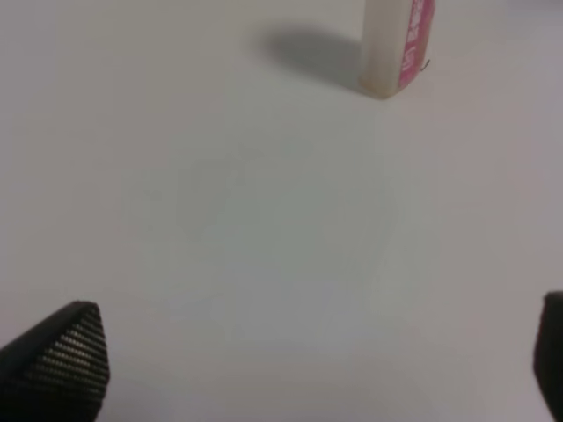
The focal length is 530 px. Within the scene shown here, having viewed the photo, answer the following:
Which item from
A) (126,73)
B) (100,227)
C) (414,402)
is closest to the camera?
(414,402)

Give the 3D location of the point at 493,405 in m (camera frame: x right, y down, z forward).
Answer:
(0.118, 0.110, 0.300)

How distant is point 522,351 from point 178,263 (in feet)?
0.741

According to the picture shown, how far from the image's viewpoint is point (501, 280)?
1.150ft

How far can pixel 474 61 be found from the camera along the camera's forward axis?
1.643 feet

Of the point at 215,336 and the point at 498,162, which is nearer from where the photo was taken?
the point at 215,336

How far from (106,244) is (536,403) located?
0.293m

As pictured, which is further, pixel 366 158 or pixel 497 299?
pixel 366 158

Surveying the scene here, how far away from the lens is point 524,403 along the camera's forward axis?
0.983 feet

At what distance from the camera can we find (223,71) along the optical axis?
0.513 meters

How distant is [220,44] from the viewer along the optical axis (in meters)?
0.542

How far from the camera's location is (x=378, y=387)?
0.309 m

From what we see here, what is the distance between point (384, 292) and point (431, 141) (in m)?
0.149

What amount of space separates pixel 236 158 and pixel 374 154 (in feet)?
0.367

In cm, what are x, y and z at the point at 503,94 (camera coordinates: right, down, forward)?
(19.3, -9.8, 46.9)

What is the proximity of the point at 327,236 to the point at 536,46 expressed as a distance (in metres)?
0.300

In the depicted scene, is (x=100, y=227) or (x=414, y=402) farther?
(x=100, y=227)

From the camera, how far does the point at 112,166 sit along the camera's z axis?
0.438 m

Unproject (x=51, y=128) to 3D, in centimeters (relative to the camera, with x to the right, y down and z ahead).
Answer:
(-20.1, -6.9, 47.2)

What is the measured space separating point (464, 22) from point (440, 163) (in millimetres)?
203

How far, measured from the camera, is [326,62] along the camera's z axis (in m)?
0.512

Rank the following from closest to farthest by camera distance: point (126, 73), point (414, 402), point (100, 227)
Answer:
1. point (414, 402)
2. point (100, 227)
3. point (126, 73)

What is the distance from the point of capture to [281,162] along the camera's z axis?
0.430 meters
